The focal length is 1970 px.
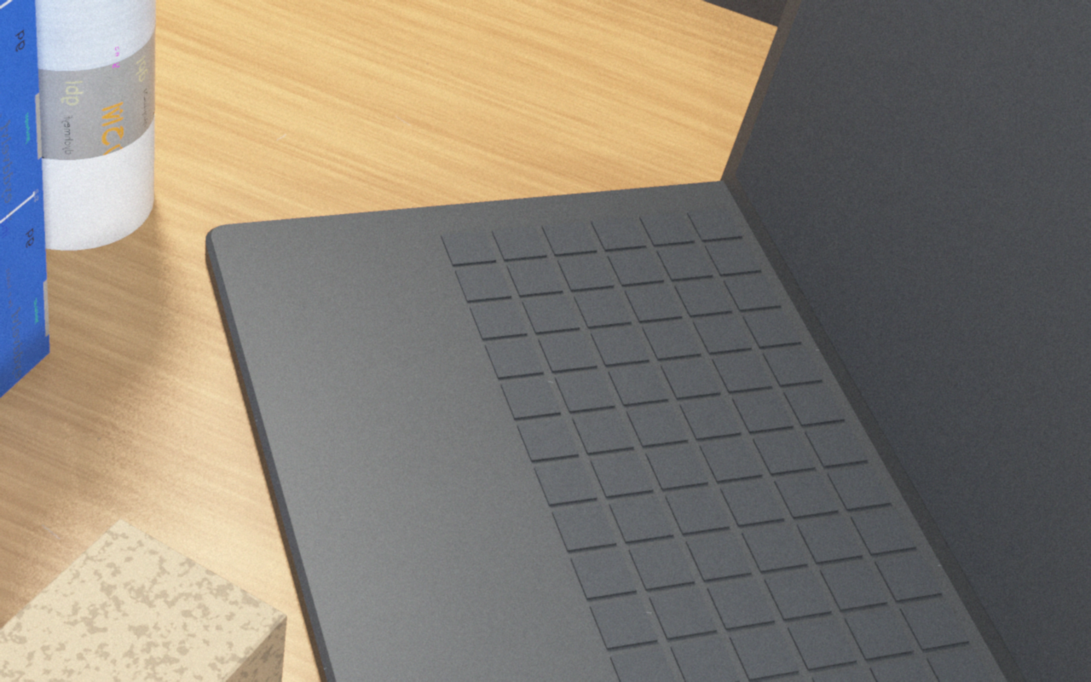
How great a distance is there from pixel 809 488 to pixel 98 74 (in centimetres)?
26.7

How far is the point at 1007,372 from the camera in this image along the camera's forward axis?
584 mm

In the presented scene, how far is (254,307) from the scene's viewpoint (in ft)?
2.170

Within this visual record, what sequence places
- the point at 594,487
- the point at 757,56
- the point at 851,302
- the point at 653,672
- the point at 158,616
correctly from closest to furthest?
1. the point at 158,616
2. the point at 653,672
3. the point at 594,487
4. the point at 851,302
5. the point at 757,56

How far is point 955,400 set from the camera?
0.609 meters

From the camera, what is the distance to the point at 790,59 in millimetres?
698

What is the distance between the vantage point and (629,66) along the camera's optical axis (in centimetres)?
81.6

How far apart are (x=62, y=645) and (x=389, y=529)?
13.7 centimetres

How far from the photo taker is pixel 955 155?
0.605 meters

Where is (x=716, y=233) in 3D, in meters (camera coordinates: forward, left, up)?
(0.724, -0.063, 0.040)

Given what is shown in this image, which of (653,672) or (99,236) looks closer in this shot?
(653,672)

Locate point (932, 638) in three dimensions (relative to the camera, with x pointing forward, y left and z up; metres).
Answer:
(0.596, -0.117, -0.090)

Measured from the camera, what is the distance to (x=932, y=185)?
2.024 ft

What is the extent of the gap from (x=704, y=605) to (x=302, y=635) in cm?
12.0

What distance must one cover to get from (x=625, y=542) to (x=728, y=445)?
5.8 cm

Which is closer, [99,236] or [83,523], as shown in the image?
[83,523]

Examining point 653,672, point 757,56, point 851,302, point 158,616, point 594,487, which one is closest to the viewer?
point 158,616

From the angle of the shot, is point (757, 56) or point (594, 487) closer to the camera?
point (594, 487)

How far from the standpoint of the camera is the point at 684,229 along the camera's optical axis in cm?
72.2

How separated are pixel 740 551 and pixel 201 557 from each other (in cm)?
16.5

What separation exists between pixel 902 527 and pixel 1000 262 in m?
0.096

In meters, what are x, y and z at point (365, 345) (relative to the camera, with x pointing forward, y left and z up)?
(0.655, 0.060, -0.002)

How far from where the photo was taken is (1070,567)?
21.98 inches
